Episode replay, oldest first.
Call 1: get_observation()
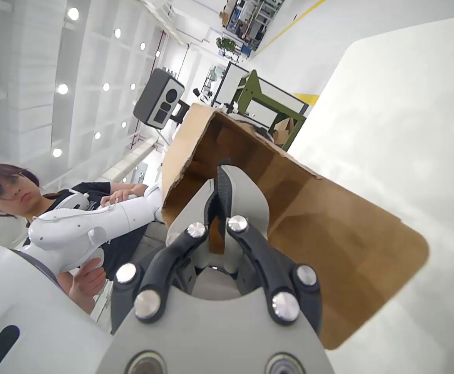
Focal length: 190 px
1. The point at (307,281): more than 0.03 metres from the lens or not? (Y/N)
Y
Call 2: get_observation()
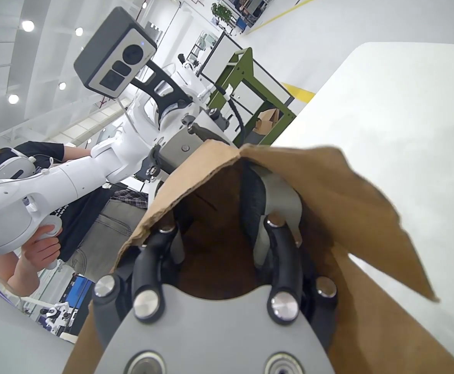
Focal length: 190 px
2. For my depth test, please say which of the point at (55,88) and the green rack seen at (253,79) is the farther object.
the point at (55,88)
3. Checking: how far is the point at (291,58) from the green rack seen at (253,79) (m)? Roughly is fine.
1.5 metres
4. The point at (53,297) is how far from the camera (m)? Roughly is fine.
3.1 metres
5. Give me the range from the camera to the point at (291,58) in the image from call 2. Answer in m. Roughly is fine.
1.7 metres
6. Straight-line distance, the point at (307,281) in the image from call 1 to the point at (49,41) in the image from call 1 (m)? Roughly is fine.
4.8 metres
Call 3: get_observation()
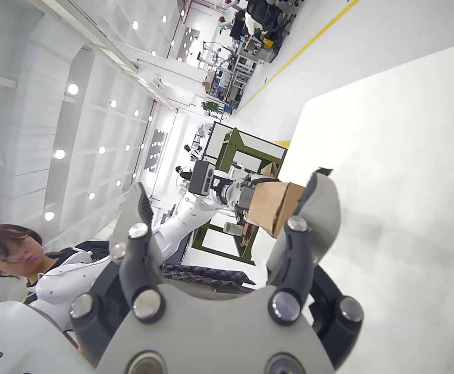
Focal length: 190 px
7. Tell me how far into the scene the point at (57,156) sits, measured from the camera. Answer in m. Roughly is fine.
3.6 metres
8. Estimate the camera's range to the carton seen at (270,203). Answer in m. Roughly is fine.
0.3 metres
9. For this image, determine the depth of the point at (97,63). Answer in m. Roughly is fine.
3.7 metres
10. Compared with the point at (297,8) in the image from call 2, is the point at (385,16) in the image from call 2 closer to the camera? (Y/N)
Y
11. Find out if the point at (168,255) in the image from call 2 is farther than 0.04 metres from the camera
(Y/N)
Y
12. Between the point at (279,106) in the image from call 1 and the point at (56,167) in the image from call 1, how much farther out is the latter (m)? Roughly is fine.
3.0 metres
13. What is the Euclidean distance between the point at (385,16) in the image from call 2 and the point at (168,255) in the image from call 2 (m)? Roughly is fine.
1.7 metres
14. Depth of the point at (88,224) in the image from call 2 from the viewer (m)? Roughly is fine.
0.5 metres
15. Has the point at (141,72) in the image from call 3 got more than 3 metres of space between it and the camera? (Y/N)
Y
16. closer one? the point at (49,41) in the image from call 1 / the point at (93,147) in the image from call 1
the point at (49,41) in the image from call 1
